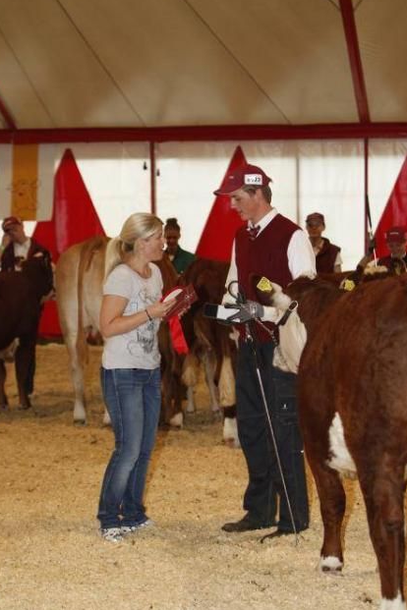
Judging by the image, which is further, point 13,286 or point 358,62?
point 358,62

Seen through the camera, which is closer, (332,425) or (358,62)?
(332,425)

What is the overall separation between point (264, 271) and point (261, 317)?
580 mm

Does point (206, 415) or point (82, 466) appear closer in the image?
point (82, 466)

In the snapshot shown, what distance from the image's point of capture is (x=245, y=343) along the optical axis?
16.7 ft

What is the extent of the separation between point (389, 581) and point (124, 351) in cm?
198

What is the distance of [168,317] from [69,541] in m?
1.27

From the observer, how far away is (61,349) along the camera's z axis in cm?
1400

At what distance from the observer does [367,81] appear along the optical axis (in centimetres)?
1207

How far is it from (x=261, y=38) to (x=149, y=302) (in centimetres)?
722

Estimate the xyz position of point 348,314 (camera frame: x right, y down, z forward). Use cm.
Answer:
(56, 4, 383)

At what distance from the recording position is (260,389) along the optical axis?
509 cm

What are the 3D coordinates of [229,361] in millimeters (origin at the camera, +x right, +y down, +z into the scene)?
(205, 449, 7812)

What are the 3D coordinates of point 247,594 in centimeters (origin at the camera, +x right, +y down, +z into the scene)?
(19, 124, 423)

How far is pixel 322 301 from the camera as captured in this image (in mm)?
4317

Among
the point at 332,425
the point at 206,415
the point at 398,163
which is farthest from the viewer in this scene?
the point at 398,163

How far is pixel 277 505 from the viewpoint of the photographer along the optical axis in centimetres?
546

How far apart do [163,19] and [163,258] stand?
4.40 m

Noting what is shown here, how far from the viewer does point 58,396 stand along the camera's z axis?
1017 centimetres

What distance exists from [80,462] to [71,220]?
7591mm

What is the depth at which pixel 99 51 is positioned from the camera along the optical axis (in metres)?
12.3

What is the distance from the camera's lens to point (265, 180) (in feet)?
16.2

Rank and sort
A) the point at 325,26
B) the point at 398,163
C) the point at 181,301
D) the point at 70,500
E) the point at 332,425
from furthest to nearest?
the point at 398,163, the point at 325,26, the point at 70,500, the point at 181,301, the point at 332,425
